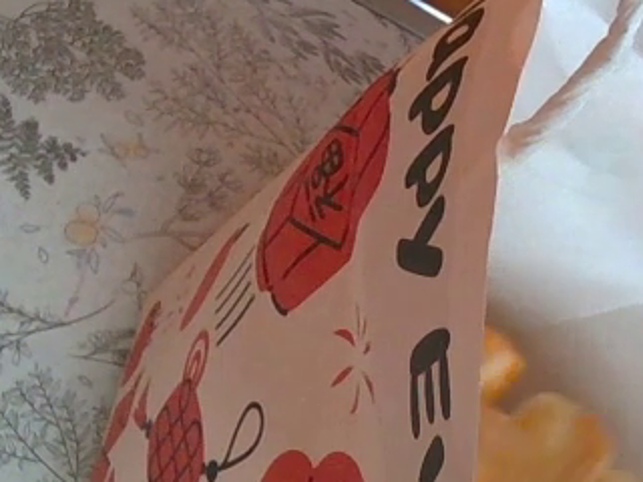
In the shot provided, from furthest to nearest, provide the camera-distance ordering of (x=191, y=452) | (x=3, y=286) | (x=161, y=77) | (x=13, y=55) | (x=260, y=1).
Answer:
(x=260, y=1)
(x=161, y=77)
(x=13, y=55)
(x=3, y=286)
(x=191, y=452)

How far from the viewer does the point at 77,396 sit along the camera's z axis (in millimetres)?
328

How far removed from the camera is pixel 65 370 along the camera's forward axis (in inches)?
12.97

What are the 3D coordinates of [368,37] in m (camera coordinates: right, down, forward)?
(0.028, -0.115, 0.453)

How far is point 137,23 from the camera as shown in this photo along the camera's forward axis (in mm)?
395

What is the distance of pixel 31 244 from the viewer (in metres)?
0.341

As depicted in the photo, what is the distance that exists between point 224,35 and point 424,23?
0.442ft

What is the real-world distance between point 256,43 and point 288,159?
6.5cm

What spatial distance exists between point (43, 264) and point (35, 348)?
0.035 m

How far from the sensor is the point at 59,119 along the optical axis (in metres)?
0.364

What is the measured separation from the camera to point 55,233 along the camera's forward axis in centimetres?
34.6

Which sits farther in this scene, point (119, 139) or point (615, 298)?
point (119, 139)

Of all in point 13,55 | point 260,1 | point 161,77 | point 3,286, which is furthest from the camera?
point 260,1

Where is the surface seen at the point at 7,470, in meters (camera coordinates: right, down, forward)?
(-0.116, 0.087, 0.310)

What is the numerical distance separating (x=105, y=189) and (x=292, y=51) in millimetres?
129

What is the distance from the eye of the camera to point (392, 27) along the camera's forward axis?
46.4 cm

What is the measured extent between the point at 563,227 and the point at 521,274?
0.096 feet

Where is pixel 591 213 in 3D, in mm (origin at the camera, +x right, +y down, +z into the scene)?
(76, -8, 214)

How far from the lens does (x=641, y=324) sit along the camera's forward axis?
0.785 ft

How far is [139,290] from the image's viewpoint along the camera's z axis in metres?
0.352

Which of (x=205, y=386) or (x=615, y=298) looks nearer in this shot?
(x=205, y=386)

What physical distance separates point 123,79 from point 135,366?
0.142 metres

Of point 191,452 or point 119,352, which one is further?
point 119,352
